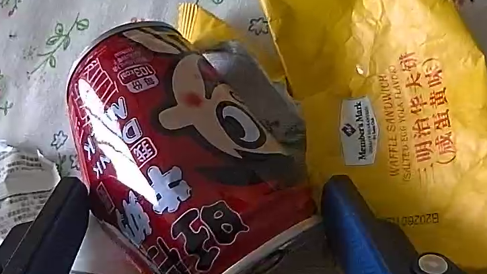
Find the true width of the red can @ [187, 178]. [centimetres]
Probably around 5.3 cm.

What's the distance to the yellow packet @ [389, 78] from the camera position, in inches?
Looks like 5.0 in.

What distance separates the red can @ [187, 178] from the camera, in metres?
Estimated at 0.100 m.

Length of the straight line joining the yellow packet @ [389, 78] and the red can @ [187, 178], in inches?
I get 2.9 in.

